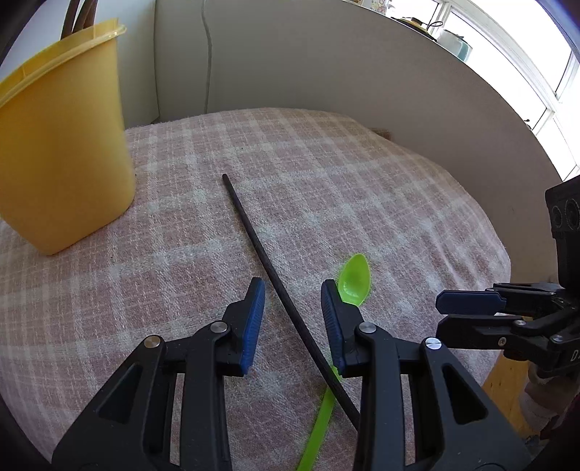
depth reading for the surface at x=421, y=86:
26.3 centimeters
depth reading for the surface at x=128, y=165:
13.5 centimeters
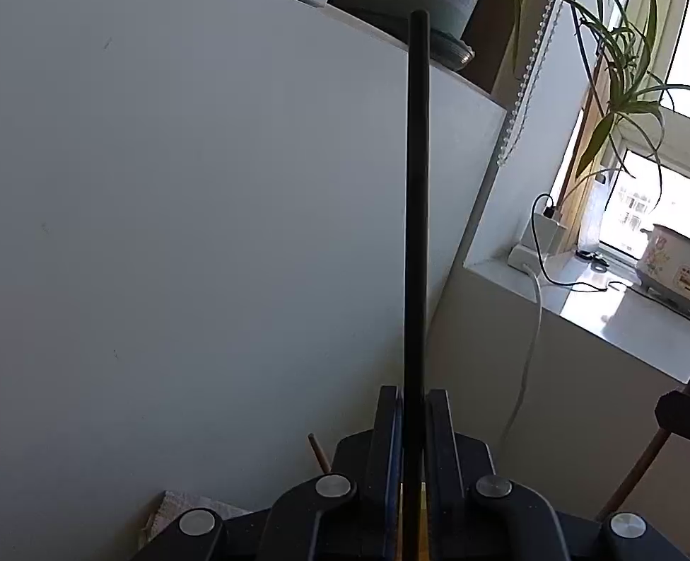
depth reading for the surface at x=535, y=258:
58.1 centimeters
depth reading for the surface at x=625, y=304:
61.1 centimeters
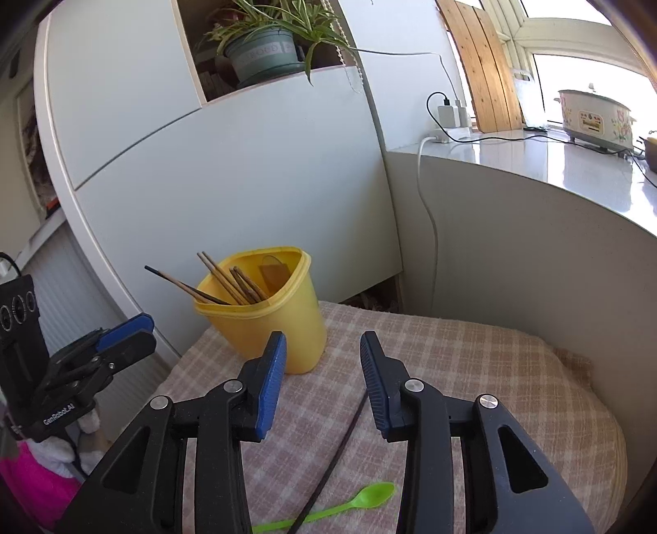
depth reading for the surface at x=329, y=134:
44.0 centimeters
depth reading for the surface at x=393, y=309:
76.0 centimeters
